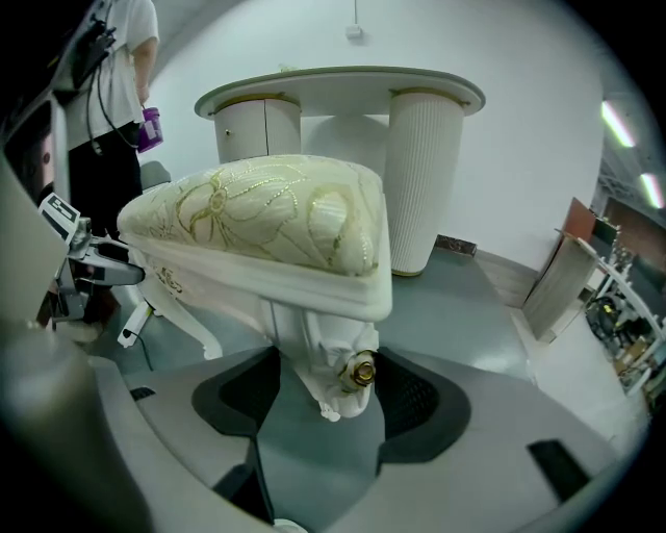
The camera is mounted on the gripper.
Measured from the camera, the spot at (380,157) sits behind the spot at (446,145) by 36.3cm.
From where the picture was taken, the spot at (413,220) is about 50.2cm away.
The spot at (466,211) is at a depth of 73.1cm.
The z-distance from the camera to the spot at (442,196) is 45.4cm.
